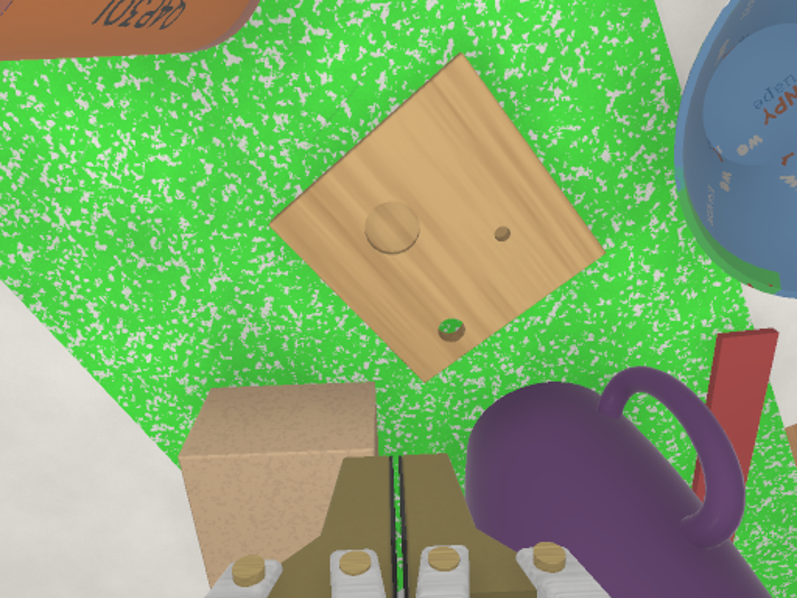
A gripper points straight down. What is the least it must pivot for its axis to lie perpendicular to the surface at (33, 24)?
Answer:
90 degrees
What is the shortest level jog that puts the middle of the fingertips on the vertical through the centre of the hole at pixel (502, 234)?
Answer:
1.9 in
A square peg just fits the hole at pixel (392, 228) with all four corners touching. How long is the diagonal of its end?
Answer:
0.8 in
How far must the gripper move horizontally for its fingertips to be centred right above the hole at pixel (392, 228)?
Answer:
0.8 in
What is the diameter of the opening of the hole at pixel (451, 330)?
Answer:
0.4 in
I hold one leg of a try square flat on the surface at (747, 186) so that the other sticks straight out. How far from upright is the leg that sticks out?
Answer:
54 degrees
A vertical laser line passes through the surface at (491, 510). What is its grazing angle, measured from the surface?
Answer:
3 degrees
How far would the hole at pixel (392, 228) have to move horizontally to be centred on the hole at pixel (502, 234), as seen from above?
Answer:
1.7 in
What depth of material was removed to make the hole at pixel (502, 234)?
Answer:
0.2 in
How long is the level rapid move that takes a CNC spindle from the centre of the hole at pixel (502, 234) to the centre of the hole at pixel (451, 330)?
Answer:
1.8 in
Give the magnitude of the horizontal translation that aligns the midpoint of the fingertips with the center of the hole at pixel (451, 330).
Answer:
1.4 in
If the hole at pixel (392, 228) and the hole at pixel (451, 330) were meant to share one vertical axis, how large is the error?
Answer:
2.0 in
